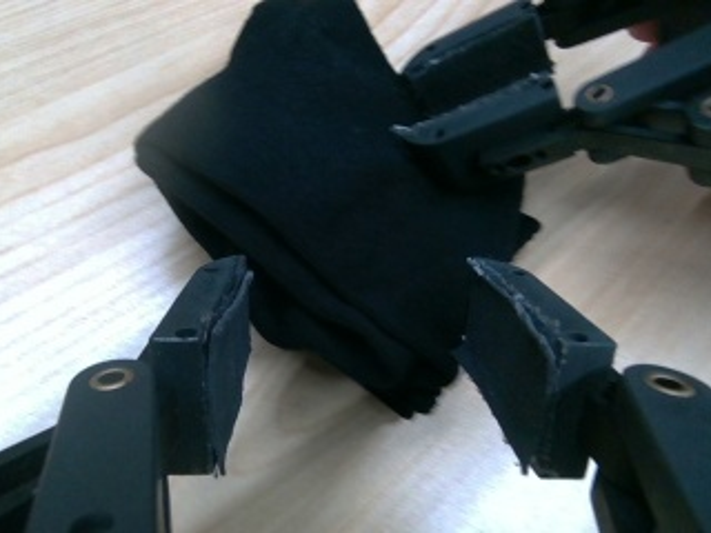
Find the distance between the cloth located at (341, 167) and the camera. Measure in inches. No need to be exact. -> 5
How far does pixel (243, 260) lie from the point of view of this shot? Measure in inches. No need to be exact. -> 4
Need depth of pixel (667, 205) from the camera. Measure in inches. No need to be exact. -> 7
